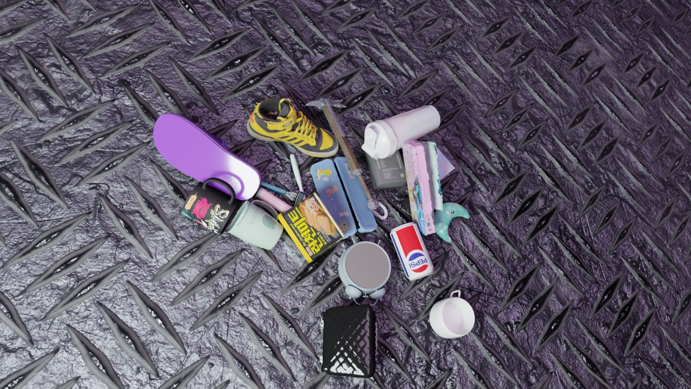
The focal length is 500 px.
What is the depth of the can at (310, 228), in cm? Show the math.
Edge pixels: (296, 203), (326, 250)
Real size across the view ≈ 12.8 cm
Size in pixels = sqrt((326 - 296)^2 + (250 - 203)^2) = 56 px
Depth = focal length * real size / size in pixels = 500 * 12.8 / 56 = 114.3 cm
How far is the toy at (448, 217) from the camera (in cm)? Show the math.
Edge pixels: (460, 205), (437, 234)
Real size across the view ≈ 9.9 cm
Size in pixels = sqrt((460 - 437)^2 + (234 - 205)^2) = 37 px
Depth = focal length * real size / size in pixels = 500 * 9.9 / 37 = 133.8 cm
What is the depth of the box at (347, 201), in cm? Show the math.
Edge pixels: (323, 159), (362, 233)
Real size across the view ≈ 20.5 cm
Size in pixels = sqrt((362 - 323)^2 + (233 - 159)^2) = 84 px
Depth = focal length * real size / size in pixels = 500 * 20.5 / 84 = 122.0 cm
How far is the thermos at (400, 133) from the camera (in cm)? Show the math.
Edge pixels: (362, 146), (439, 115)
Real size across the view ≈ 21.3 cm
Size in pixels = sqrt((439 - 362)^2 + (146 - 115)^2) = 83 px
Depth = focal length * real size / size in pixels = 500 * 21.3 / 83 = 128.3 cm
